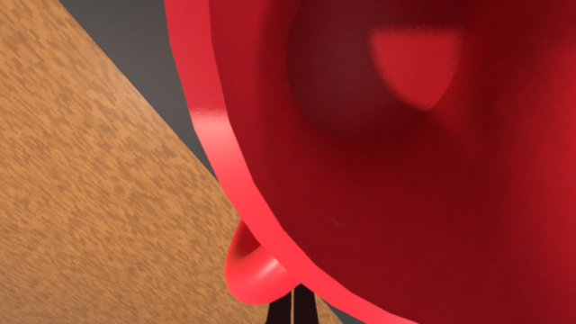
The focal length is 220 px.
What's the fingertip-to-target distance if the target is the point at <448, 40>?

The point at <448, 40> is 4.5 in away.

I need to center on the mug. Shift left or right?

Right, no doubt.

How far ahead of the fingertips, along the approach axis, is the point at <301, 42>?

Looks like 0.9 in.

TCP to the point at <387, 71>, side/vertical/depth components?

Should be 1.4 in right, 3.4 in up and 0.8 in forward.

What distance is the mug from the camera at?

3.0 in or so.

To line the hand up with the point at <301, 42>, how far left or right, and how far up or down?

Just 0.1 in right and 3.8 in up.

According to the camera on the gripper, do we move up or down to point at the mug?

Up, as the camera sees it.

